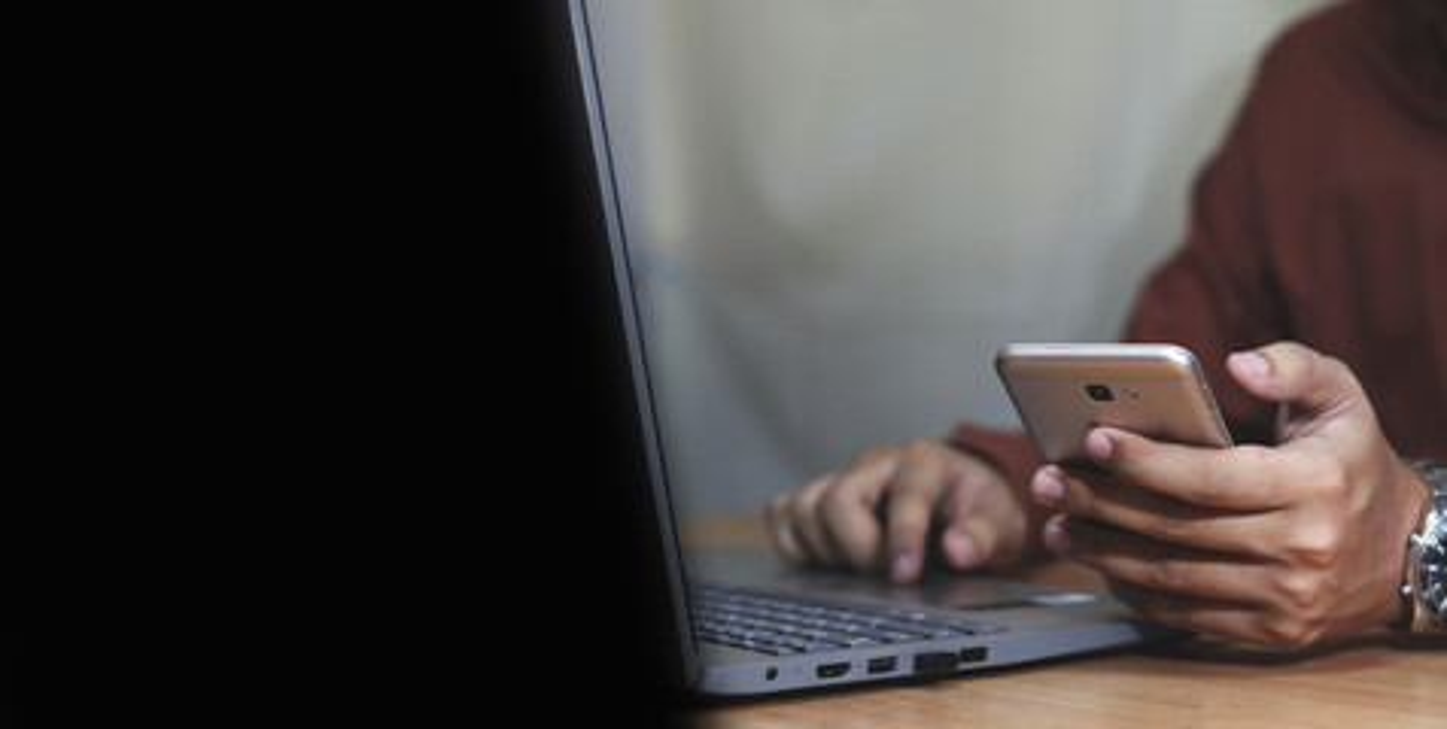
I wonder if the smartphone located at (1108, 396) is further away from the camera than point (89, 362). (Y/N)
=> Y
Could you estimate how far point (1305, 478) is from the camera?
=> roughly 86.6 cm
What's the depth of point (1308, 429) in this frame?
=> roughly 88.2 cm
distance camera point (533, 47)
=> roughly 74.7 cm
